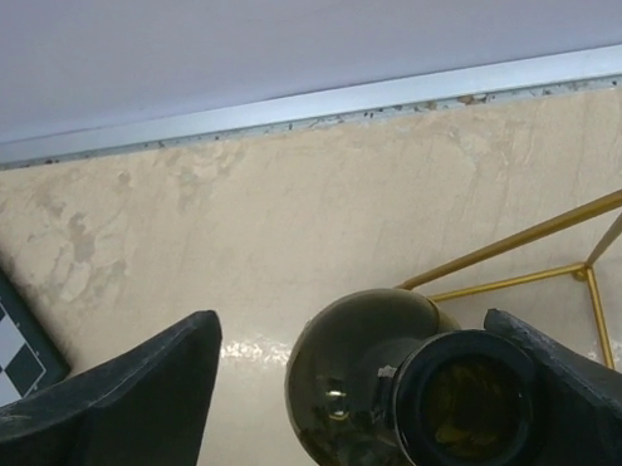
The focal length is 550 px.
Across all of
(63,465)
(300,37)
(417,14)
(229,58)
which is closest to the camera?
(63,465)

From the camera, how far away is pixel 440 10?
333 millimetres

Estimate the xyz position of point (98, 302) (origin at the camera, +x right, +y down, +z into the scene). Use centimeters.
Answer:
(-18.8, 6.2, 50.0)

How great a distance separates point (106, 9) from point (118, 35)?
2.9 centimetres

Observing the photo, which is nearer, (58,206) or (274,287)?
(274,287)

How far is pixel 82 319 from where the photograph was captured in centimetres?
50.4

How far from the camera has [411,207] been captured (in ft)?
1.292

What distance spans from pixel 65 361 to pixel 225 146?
0.242 meters

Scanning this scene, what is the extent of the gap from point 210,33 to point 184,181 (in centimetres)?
14.9

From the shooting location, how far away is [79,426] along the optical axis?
7.8cm

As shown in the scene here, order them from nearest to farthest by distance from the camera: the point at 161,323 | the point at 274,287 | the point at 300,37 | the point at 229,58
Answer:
the point at 300,37
the point at 229,58
the point at 274,287
the point at 161,323

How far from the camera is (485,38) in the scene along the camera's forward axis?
14.17 inches

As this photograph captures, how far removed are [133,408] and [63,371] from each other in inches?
17.38

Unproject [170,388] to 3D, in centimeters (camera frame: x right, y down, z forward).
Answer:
(-2.8, 3.1, 10.9)

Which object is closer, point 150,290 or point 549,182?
point 549,182

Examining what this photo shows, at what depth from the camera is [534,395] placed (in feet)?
0.313

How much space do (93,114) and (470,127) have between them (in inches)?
13.23

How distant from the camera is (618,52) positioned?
353 mm

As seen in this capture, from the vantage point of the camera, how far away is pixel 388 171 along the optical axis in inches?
15.96

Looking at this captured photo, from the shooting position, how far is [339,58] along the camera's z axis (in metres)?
0.395

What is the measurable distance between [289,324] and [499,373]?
1.096 feet

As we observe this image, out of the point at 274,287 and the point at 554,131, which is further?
the point at 274,287

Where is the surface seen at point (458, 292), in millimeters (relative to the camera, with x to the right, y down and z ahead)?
(101, 41, 367)
